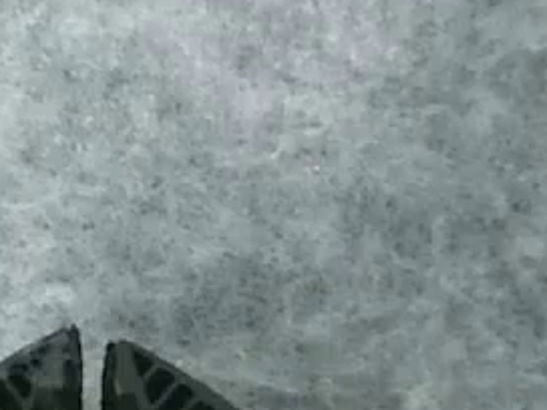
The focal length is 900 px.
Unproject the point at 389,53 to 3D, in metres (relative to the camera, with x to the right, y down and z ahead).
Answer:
(0.018, -0.024, 0.148)

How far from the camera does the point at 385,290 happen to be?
14.2 centimetres

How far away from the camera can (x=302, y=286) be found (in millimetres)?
141

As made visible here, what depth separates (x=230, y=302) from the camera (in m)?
0.14

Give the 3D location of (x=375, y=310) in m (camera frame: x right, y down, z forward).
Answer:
(0.015, 0.016, 0.142)

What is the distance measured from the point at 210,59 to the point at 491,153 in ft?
0.15

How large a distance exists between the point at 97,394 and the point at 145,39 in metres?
0.06

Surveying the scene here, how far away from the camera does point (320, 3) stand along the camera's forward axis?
148mm

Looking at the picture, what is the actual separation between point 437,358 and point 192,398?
0.04 m

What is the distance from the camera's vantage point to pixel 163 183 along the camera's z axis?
141 millimetres

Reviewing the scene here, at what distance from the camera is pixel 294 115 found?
0.14 m

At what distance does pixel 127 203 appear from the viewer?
0.458 ft

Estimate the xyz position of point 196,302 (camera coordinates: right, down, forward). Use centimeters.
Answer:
(-1.2, 1.5, 13.9)

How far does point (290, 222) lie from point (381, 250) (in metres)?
0.01

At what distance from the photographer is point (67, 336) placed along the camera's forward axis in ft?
0.40

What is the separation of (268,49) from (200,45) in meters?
0.01

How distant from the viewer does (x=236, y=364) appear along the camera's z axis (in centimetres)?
13.8

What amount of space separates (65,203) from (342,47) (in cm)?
5.1
